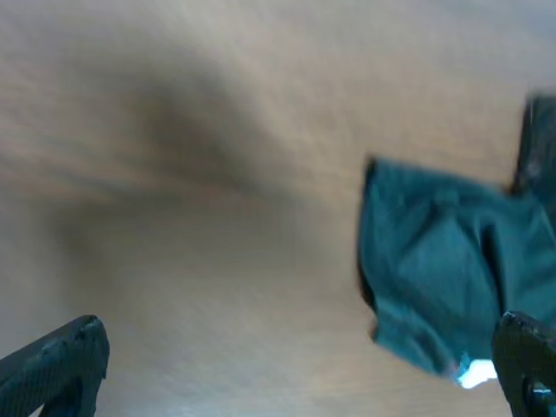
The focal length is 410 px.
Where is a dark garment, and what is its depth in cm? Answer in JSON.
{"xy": [463, 264], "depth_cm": 28.7}
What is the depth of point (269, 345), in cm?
22.2
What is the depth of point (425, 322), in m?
0.26
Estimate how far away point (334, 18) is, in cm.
31.8
